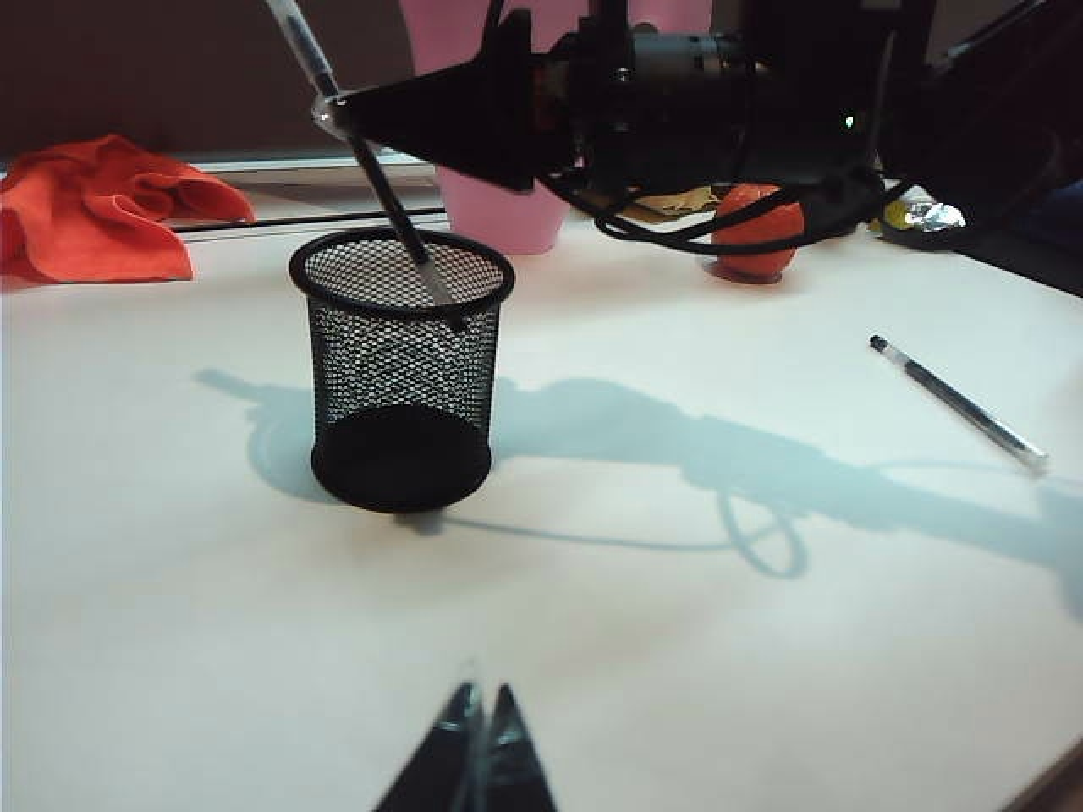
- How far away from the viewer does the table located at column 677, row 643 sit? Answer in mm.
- 292 mm
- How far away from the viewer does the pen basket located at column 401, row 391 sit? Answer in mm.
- 311 mm
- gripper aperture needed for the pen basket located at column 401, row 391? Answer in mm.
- 75 mm
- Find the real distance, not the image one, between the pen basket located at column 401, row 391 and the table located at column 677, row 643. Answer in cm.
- 14.6 cm
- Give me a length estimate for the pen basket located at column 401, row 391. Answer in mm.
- 121 mm
